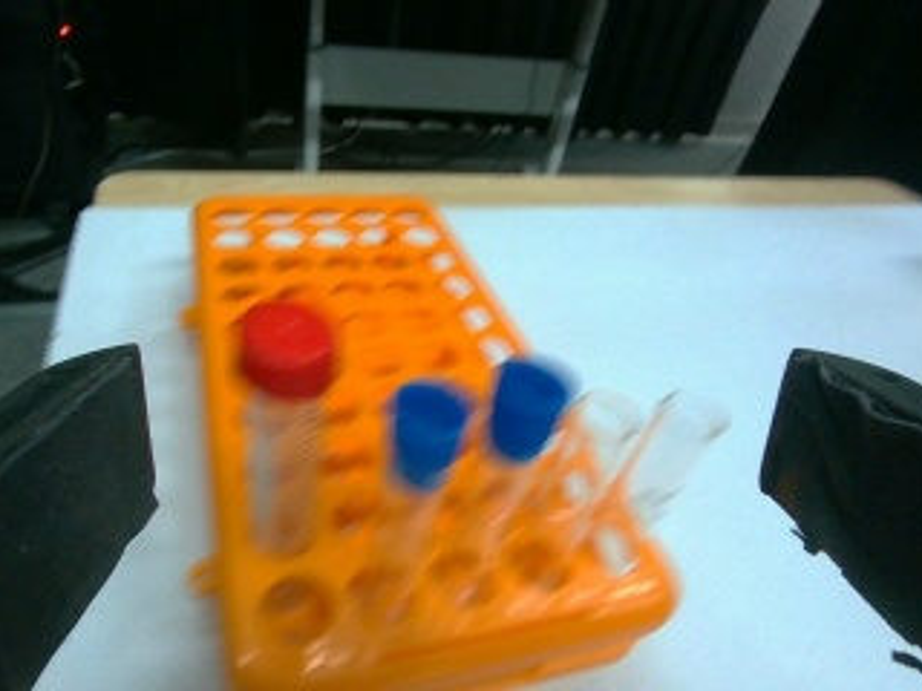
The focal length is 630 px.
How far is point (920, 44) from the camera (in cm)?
114.3
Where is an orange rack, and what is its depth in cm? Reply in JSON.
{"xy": [361, 257], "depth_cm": 28.9}
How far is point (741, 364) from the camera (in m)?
0.347
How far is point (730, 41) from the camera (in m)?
2.327
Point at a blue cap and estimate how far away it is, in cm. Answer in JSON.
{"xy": [430, 407], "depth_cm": 12.7}
